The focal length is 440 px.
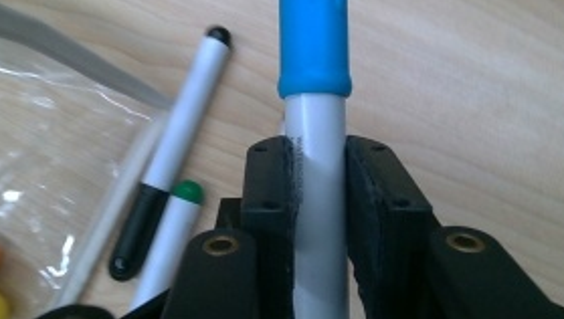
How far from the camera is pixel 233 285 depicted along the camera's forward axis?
0.063 meters

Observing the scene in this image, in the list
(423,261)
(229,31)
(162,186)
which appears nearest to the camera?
(423,261)

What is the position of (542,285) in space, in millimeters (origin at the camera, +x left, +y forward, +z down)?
(-122, 207, 59)

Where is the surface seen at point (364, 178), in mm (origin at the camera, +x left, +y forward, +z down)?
(-16, 86, 4)

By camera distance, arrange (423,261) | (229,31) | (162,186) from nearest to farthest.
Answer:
1. (423,261)
2. (162,186)
3. (229,31)

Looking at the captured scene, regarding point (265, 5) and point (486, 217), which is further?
point (265, 5)

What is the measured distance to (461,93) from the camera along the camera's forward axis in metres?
0.224

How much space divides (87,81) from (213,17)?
7.8 centimetres

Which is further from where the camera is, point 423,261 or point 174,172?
point 174,172

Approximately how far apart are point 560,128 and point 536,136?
0.042ft

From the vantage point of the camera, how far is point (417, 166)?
0.722ft

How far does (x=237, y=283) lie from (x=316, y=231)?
36mm

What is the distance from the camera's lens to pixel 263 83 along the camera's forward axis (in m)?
0.232

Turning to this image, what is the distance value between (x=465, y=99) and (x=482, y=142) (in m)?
0.023

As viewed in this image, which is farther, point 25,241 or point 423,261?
point 25,241

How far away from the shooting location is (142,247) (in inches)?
8.27

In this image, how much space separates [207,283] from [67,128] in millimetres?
205

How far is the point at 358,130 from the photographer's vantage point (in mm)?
225

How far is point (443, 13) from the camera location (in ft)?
0.761

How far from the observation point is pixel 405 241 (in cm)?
7.5

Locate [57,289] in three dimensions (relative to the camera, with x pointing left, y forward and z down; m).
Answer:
(0.112, 0.220, 0.065)

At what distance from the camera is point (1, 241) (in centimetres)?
22.7

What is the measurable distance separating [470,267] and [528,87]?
0.192 m
